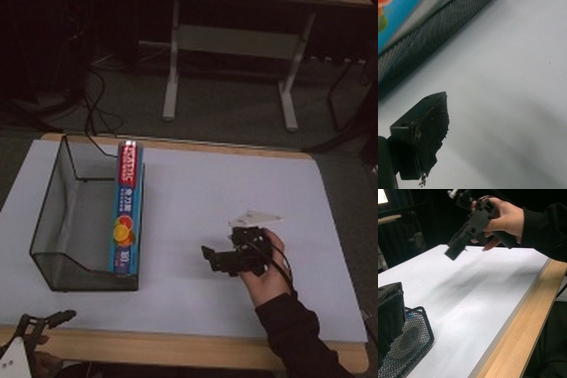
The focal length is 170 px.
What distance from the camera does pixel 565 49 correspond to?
23.3 centimetres

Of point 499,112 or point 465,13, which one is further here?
point 465,13

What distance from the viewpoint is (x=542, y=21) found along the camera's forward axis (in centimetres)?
26.9

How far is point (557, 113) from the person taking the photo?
0.19m

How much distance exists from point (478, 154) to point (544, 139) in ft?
0.24

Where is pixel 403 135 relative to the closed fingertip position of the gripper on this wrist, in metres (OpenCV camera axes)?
(-0.050, 0.009, -0.042)

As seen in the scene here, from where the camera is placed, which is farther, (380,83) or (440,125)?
(380,83)

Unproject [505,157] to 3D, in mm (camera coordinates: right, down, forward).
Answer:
(34, 66, 175)

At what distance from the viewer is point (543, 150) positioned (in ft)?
0.56

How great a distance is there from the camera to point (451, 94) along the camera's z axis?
0.23 metres

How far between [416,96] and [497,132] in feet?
0.38

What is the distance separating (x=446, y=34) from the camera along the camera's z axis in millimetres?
263

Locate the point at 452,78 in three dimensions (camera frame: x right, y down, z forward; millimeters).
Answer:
(-26, -22, 239)

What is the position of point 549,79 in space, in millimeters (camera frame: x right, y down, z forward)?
(100, -20, 213)

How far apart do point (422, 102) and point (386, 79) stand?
16.1 centimetres

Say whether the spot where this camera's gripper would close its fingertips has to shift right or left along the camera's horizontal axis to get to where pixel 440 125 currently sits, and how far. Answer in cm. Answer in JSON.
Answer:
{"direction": "left", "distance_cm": 4.0}

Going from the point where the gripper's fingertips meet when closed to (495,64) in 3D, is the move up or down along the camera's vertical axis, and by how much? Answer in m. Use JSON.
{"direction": "up", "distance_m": 0.049}

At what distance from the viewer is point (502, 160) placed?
17.4 cm

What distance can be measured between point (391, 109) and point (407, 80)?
4.4 cm

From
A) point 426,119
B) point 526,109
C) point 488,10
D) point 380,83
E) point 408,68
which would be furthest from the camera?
point 488,10

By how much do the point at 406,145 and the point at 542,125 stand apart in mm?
155

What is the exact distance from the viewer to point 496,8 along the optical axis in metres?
0.30

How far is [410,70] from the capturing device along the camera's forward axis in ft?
0.82

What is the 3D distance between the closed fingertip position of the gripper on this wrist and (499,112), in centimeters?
9.3

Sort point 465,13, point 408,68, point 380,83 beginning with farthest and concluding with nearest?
point 465,13 > point 408,68 > point 380,83

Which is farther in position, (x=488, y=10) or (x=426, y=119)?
(x=488, y=10)

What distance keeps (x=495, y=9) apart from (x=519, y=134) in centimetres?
23.0
